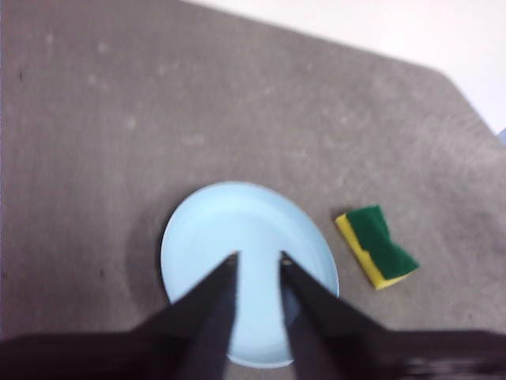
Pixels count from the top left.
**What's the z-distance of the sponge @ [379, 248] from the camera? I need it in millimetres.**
480 millimetres, roughly.

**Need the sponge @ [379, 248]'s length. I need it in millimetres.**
Looks like 108 millimetres.

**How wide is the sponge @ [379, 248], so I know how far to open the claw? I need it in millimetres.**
I'd say 56 millimetres.

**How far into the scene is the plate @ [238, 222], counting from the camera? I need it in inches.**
16.8 inches, roughly.

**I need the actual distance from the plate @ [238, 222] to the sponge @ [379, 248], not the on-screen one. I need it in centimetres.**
Approximately 19.7 centimetres.

